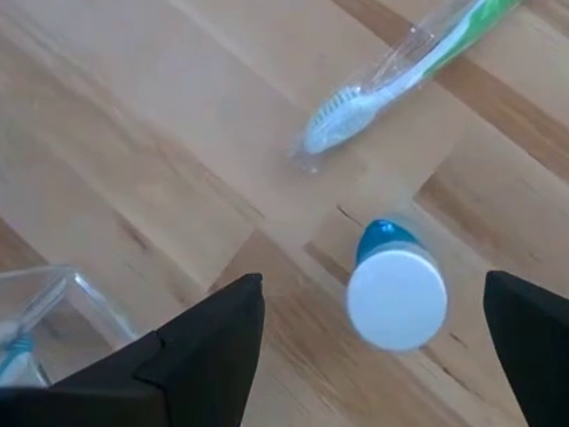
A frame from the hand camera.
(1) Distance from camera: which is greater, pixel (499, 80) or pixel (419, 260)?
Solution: pixel (499, 80)
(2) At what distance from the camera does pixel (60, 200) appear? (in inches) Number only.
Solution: 9.0
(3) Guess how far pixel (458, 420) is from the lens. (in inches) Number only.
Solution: 7.0
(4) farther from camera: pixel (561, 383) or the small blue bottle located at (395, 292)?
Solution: small blue bottle located at (395, 292)
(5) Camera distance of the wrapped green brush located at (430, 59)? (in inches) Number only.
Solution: 6.5
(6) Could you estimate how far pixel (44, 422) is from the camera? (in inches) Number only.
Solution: 1.6
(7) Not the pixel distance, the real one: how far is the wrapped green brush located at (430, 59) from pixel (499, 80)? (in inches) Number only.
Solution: 1.2
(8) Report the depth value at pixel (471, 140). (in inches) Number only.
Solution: 6.8
